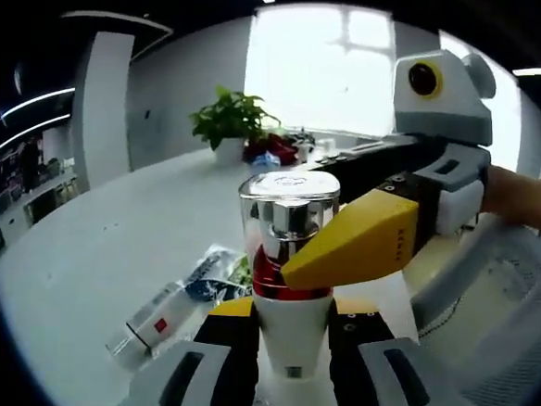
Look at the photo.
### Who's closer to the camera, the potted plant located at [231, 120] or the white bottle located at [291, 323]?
Looking at the potted plant located at [231, 120] and the white bottle located at [291, 323], the camera sits closer to the white bottle.

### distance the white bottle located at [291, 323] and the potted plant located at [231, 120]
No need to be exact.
The 3D distance between the white bottle located at [291, 323] and the potted plant located at [231, 120] comes to 78 centimeters.

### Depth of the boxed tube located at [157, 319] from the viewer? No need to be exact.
Measured from the camera, the boxed tube located at [157, 319] is 15 centimeters away.

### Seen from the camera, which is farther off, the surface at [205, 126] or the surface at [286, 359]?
Of the surface at [205, 126] and the surface at [286, 359], the camera is farther from the surface at [205, 126].

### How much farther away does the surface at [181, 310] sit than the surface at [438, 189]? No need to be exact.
Relative to the camera, the surface at [181, 310] is deeper than the surface at [438, 189] by 13 centimeters.

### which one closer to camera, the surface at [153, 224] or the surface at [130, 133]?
Of the surface at [130, 133] and the surface at [153, 224], the one nearer the lens is the surface at [153, 224].

